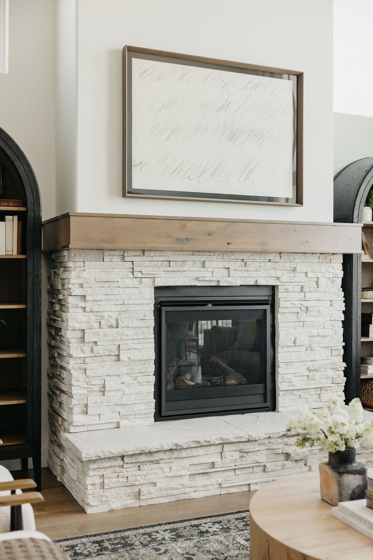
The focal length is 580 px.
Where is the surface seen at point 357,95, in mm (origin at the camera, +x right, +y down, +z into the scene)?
(1416, -1527, 4797)

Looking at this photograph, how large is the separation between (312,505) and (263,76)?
2.64 m

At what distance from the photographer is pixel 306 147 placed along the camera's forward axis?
386cm

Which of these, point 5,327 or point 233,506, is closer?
point 233,506

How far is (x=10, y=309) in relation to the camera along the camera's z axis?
3.73m

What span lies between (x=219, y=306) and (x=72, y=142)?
1350mm

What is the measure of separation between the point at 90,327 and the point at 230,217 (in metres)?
1.11

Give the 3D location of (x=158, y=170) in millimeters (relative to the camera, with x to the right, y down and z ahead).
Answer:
(-168, -656, 3461)

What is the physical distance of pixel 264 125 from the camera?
3.74m

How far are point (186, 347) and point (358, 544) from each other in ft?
6.28

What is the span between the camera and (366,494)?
81.7 inches

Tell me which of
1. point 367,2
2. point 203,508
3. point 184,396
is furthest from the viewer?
point 367,2

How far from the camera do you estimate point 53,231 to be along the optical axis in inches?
137

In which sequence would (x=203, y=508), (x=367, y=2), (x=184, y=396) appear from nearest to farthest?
1. (x=203, y=508)
2. (x=184, y=396)
3. (x=367, y=2)

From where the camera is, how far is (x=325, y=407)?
7.61ft

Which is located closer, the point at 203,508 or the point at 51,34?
the point at 203,508

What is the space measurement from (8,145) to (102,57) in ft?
2.42

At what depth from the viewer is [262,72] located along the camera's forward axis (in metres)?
3.72

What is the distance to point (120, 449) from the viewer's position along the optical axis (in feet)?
9.93

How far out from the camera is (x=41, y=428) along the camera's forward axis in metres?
3.55

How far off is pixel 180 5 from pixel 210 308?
1.86m

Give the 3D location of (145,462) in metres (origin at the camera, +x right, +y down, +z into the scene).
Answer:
(-0.22, 0.99, 3.13)
